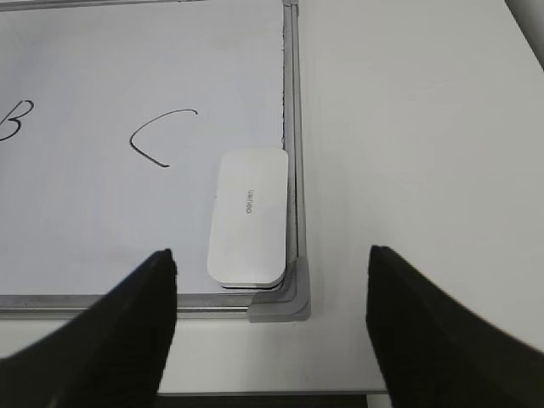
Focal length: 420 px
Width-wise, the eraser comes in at 64 mm.
